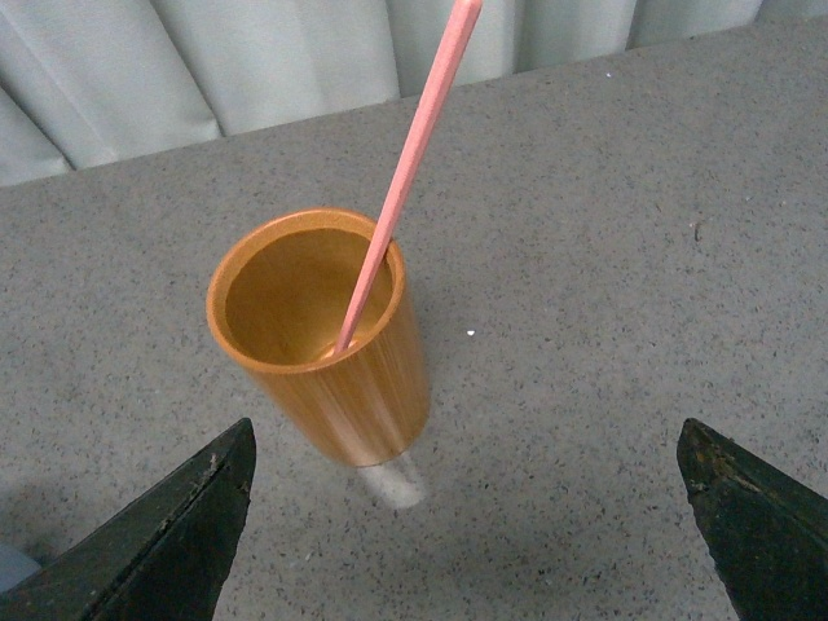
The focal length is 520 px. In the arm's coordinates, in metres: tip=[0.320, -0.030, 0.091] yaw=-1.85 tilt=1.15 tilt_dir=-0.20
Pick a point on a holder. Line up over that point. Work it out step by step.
Holder: pixel (324, 335)
Where the gripper would land: (485, 586)
Error right in the image ≈ -0.078 m
Error up in the image ≈ 0.115 m
Image right, in the arm's axes = (cos(yaw), sin(yaw)) = (cos(-1.85), sin(-1.85)) = (-0.276, -0.961)
Image up, in the arm's axes = (-sin(yaw), cos(yaw)) = (0.961, -0.276)
Move = error right · image right + error up · image up = -0.078 · (-0.276, -0.961) + 0.115 · (0.961, -0.276) = (0.132, 0.043) m
New position = tip + move = (0.320, -0.030) + (0.132, 0.043) = (0.452, 0.013) m
Distance to move = √(0.132² + 0.043²) = 0.139 m
Lined up already (within 0.02 m)? 0.139 ≥ 0.02, so no
